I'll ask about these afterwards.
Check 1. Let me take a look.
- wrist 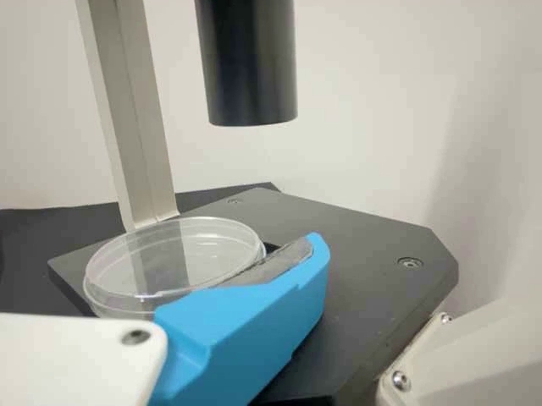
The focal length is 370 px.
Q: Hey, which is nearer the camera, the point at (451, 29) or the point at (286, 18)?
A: The point at (286, 18) is in front.
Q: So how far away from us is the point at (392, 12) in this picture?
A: The point at (392, 12) sits about 586 millimetres away.
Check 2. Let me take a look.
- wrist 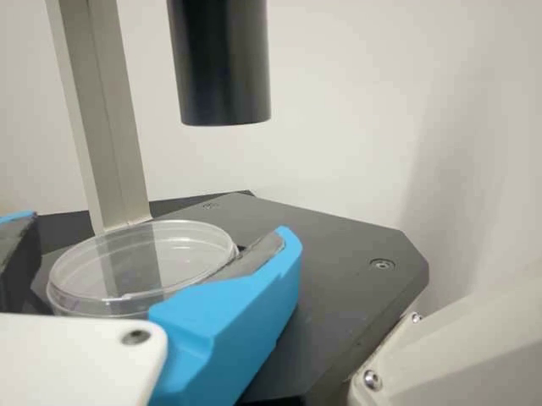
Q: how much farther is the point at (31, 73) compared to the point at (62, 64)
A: It's 529 millimetres deeper.
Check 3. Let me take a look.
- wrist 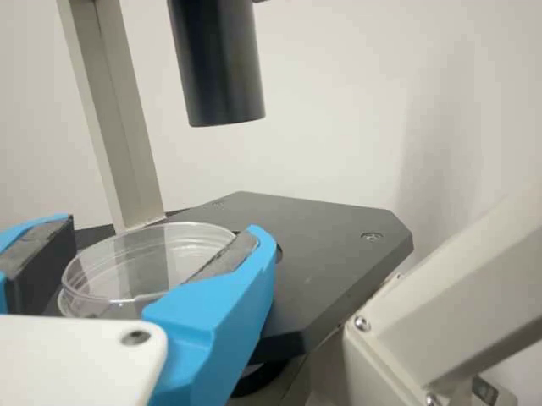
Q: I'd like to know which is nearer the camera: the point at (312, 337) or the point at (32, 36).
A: Closer: the point at (312, 337)
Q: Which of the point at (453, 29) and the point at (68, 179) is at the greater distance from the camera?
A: The farther one is the point at (68, 179).
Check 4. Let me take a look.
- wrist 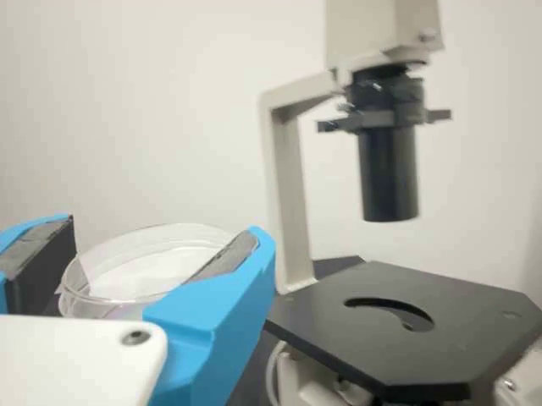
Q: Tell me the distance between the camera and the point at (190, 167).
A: Depth: 972 millimetres.
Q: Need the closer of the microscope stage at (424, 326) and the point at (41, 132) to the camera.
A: The microscope stage at (424, 326) sits closer.
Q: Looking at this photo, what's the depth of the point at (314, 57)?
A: That's 912 millimetres.
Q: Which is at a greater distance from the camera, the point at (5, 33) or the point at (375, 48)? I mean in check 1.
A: The point at (5, 33) is more distant.
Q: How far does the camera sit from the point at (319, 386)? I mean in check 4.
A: Its depth is about 340 millimetres.
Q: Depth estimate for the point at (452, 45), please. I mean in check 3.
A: Roughly 556 millimetres from the viewpoint.
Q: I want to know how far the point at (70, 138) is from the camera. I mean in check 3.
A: Estimated at 833 millimetres.
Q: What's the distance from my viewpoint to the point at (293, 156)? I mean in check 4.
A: Roughly 386 millimetres from the viewpoint.
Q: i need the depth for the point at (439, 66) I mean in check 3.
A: The camera is 572 millimetres from the point at (439, 66).
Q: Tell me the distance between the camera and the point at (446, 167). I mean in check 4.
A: Close to 927 millimetres.
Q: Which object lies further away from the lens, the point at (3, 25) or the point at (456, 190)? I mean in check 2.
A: The point at (3, 25).
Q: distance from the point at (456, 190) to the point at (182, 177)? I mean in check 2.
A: Just about 549 millimetres.
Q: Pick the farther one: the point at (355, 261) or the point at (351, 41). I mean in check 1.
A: That would be the point at (351, 41).
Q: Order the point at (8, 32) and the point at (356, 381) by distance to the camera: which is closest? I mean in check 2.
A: The point at (356, 381), I think.
